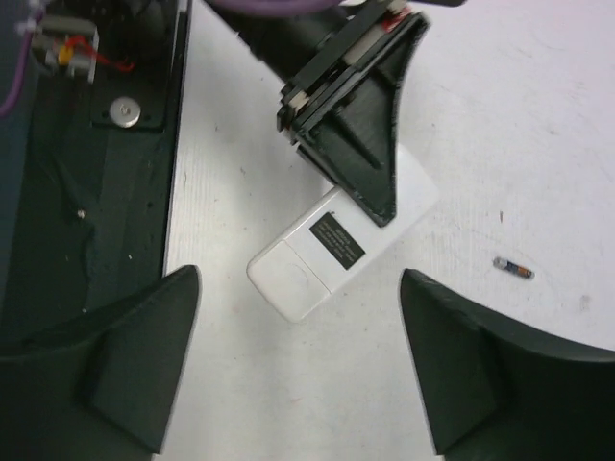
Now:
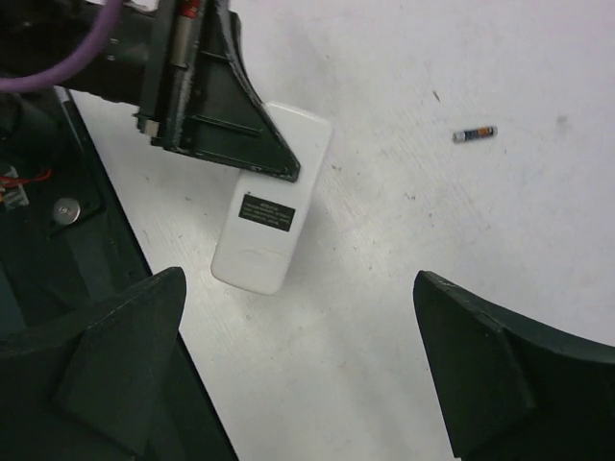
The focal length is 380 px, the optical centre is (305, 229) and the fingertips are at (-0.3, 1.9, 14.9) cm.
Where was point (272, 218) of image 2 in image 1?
[339, 248]
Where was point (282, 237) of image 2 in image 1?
[338, 272]
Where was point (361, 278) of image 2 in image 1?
[353, 333]
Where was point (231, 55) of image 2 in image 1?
[400, 83]
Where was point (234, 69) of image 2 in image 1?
[395, 97]
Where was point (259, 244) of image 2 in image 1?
[312, 266]
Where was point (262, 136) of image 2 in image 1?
[380, 170]
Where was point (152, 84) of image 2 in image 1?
[321, 64]
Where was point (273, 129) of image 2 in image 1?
[393, 168]
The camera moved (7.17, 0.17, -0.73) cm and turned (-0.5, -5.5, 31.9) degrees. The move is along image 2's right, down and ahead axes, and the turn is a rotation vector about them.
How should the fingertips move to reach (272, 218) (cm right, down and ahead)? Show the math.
Same point in image 1: (339, 248)
Lens distortion: small
Without the rotation = (339, 248) rotated by (0.5, 5.5, -31.9) degrees = (378, 214)
Parallax in x = 378 - 272 = 106 px
Pixels from centre = 378 - 305 = 73 px
Depth = (focal length * move right - pixels from centre * move ahead) / parallax = (380 * 7.17 - 73 * (-0.73)) / 106 = (2724.6 - (-53.29)) / 106 = 2777.89 / 106 = 26.2 cm
Right of the camera = (x - centre x) * depth / focal length = (272 - 305) * 26.2 / 380 = -2.3 cm
Down from the camera = (y - centre y) * depth / focal length = (218 - 229) * 26.2 / 380 = -0.8 cm
Offset = (right, down, depth) - fingertips = (-2.3, -0.8, 26.2) - (-0.3, 1.9, 14.9) = (-2.0, -2.7, 11.3) cm
Between the fingers? no
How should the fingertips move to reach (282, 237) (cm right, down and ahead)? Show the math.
Same point in image 1: (338, 272)
Lens distortion: small
Without the rotation = (338, 272) rotated by (0.5, 5.5, -31.9) degrees = (390, 235)
Parallax in x = 390 - 282 = 108 px
Pixels from centre = 390 - 305 = 85 px
Depth = (focal length * move right - pixels from centre * move ahead) / parallax = (380 * 7.17 - 85 * (-0.73)) / 108 = (2724.6 - (-62.05)) / 108 = 2786.65 / 108 = 25.8 cm
Right of the camera = (x - centre x) * depth / focal length = (282 - 305) * 25.8 / 380 = -1.6 cm
Down from the camera = (y - centre y) * depth / focal length = (237 - 229) * 25.8 / 380 = 0.5 cm
Offset = (right, down, depth) - fingertips = (-1.6, 0.5, 25.8) - (-0.3, 1.9, 14.9) = (-1.3, -1.4, 10.9) cm
Between the fingers? no
